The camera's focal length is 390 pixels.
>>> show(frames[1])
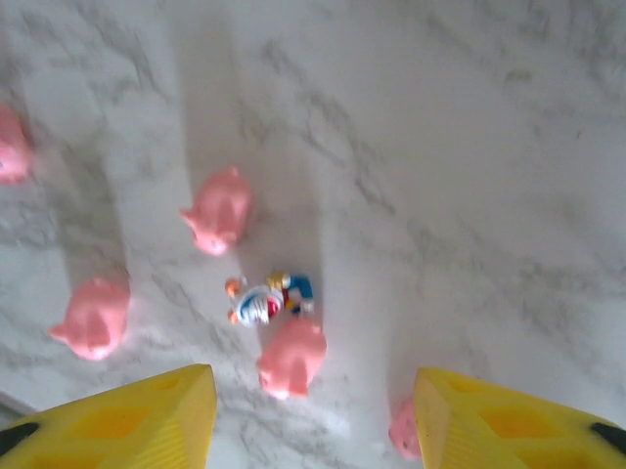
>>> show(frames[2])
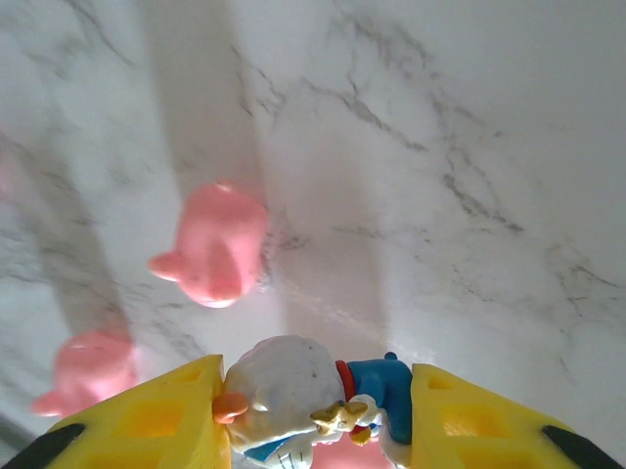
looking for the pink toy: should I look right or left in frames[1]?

Left.

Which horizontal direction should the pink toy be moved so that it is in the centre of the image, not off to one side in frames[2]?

Right.

